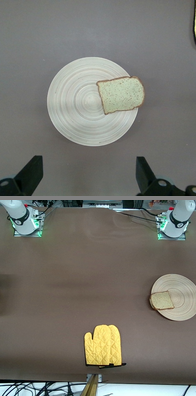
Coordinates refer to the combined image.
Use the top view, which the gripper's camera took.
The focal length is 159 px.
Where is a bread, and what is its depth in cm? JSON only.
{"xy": [121, 94], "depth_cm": 50.6}
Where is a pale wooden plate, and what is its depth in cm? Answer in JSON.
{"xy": [72, 102], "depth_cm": 54.1}
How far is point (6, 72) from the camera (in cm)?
51.9
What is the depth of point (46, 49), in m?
0.511
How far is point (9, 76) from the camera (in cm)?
52.2
